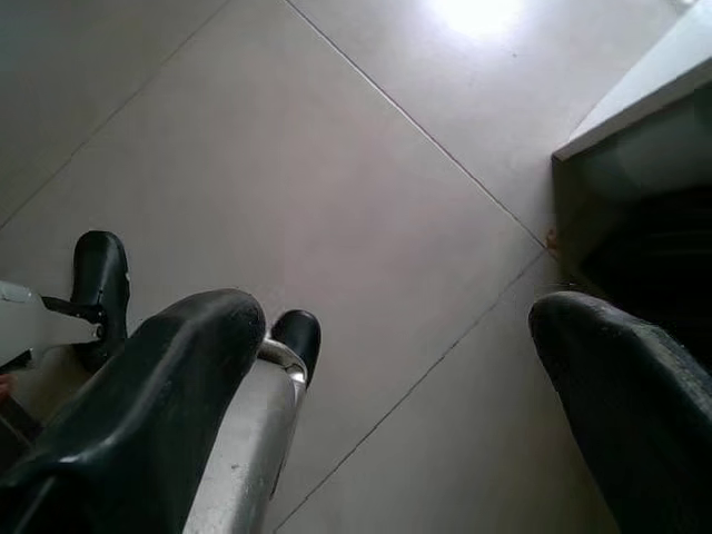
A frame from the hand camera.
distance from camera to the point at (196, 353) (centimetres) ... 7.0
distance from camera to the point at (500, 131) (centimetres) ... 65.3
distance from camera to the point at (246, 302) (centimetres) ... 9.9
